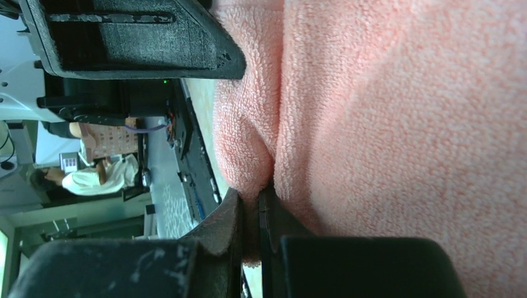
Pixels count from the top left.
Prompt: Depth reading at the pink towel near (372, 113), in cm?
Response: Approximately 9.5 centimetres.

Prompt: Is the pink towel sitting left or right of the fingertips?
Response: Right.

